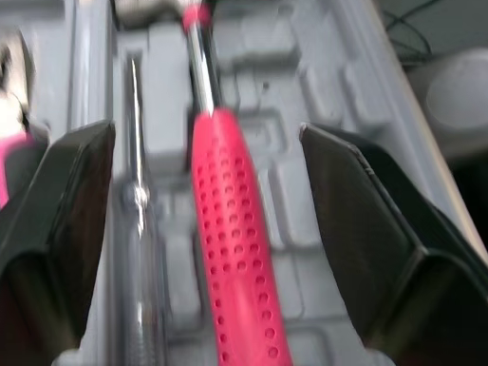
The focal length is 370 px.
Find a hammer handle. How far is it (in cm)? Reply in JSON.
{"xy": [231, 222], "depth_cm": 11.2}
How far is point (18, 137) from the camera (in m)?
0.13
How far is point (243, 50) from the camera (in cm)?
15.3
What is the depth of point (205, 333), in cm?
11.5
